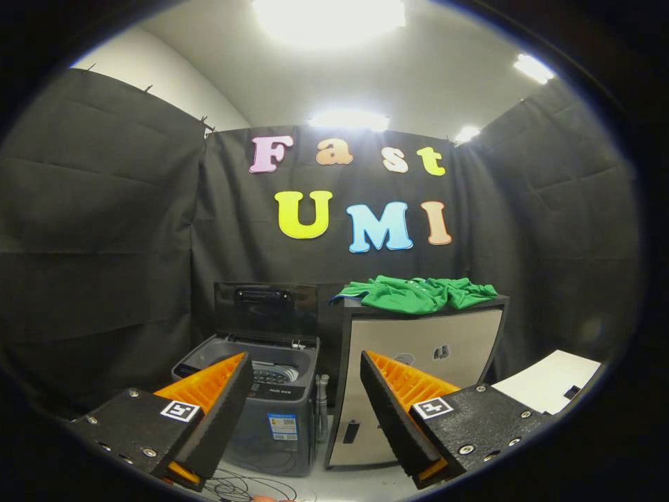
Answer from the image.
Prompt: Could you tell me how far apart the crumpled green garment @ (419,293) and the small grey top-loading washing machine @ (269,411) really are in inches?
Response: 18 inches

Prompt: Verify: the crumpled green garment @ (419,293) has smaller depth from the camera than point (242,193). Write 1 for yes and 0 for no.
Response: 1

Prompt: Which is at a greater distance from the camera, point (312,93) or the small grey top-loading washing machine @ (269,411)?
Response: My answer is point (312,93).

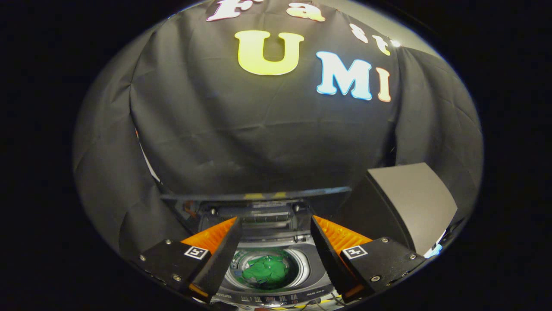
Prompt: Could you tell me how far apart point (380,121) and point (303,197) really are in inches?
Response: 37 inches

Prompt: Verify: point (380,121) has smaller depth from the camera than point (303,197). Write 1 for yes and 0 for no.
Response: 0

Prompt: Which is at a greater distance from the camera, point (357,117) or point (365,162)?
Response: My answer is point (365,162).

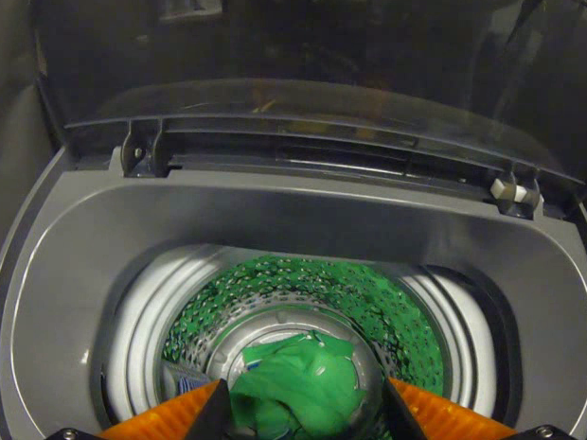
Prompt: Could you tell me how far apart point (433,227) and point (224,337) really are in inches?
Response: 5 inches

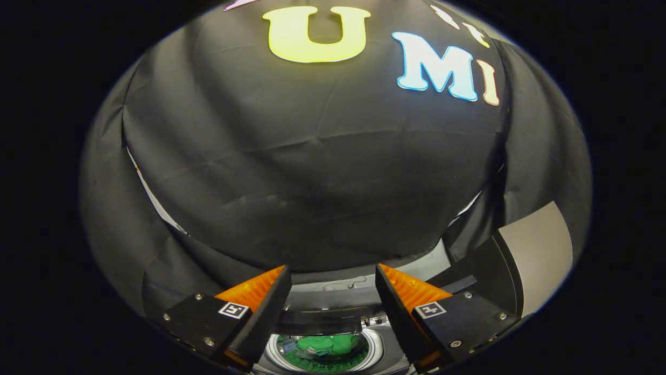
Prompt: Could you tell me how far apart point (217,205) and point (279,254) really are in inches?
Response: 16 inches

